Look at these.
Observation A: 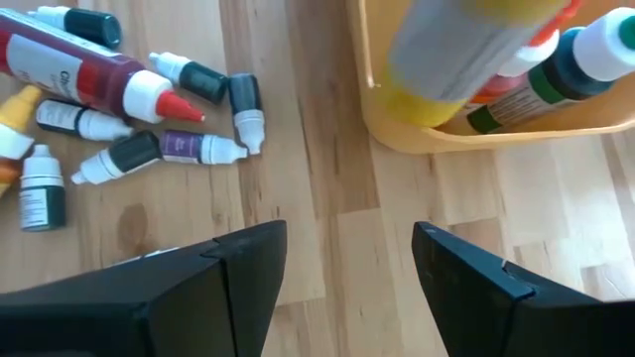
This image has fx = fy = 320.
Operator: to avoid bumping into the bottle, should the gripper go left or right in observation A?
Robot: Right.
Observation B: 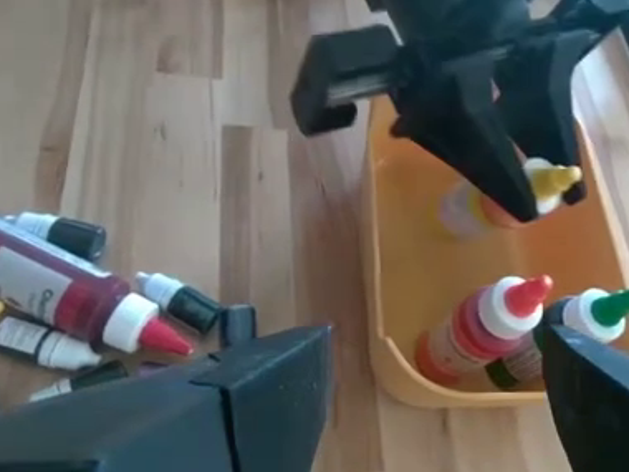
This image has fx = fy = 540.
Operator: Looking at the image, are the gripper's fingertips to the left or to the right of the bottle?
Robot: Right.
